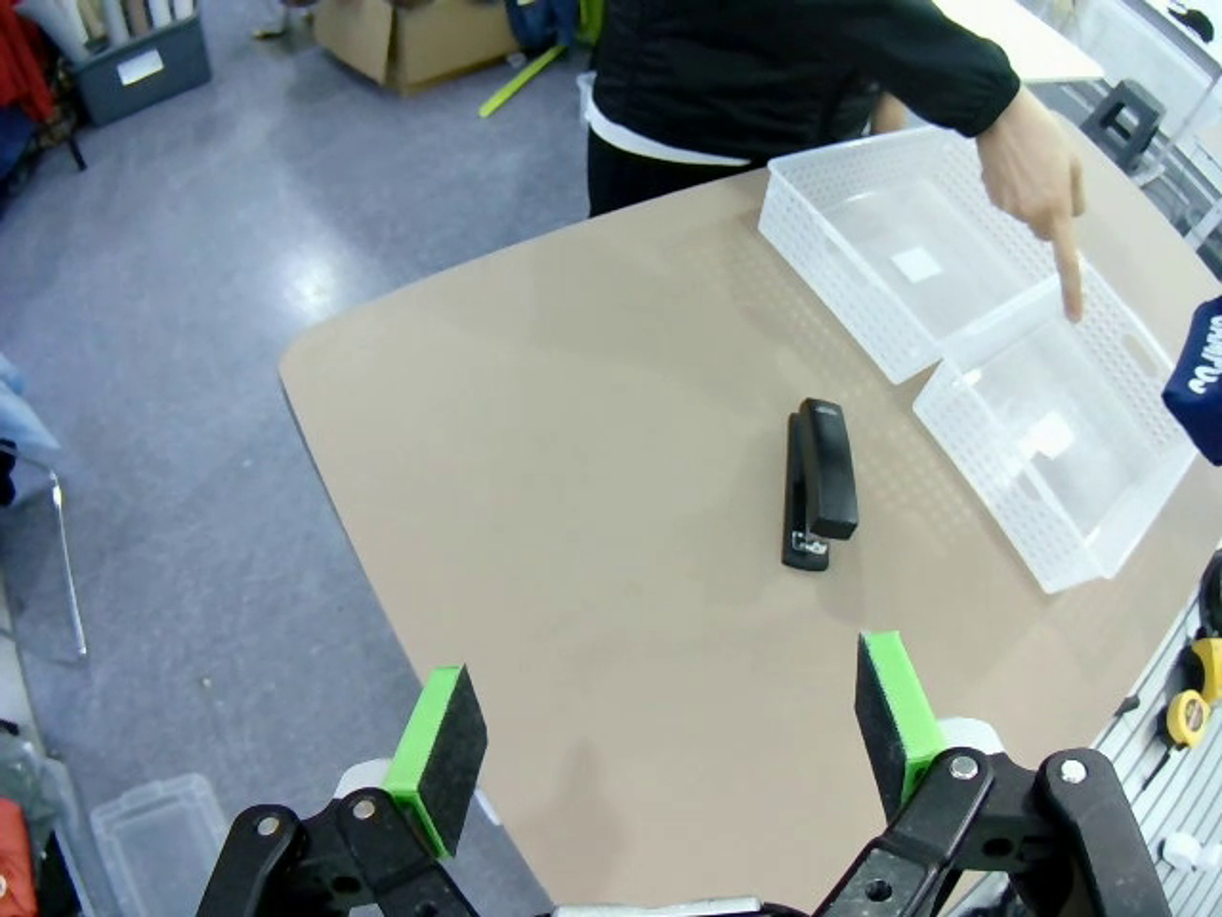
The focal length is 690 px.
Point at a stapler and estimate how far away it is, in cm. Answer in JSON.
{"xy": [821, 484], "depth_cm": 42.6}
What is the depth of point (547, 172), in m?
1.89
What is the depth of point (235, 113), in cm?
190.3
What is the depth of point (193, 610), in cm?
120.9
